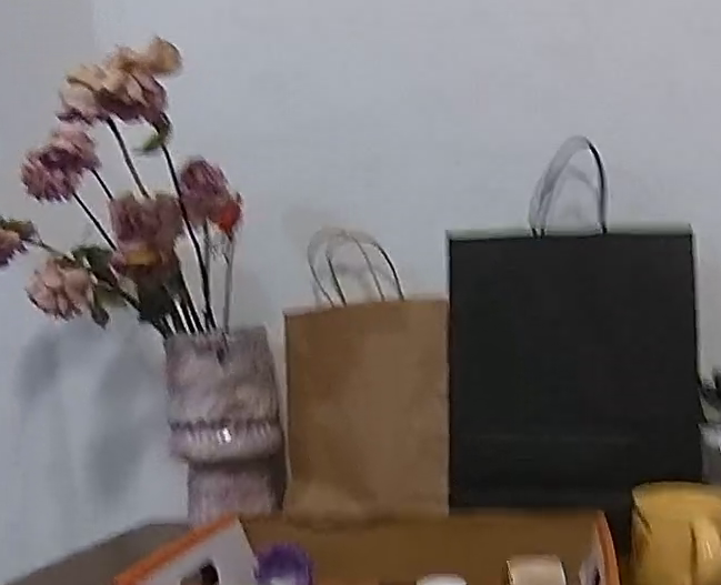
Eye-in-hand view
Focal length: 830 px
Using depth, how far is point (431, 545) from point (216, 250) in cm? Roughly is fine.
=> 52 cm
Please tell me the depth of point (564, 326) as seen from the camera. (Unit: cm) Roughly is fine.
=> 80 cm
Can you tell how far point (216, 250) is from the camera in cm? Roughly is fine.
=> 105 cm
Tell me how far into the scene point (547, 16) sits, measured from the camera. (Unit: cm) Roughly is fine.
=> 92 cm
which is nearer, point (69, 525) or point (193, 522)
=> point (193, 522)
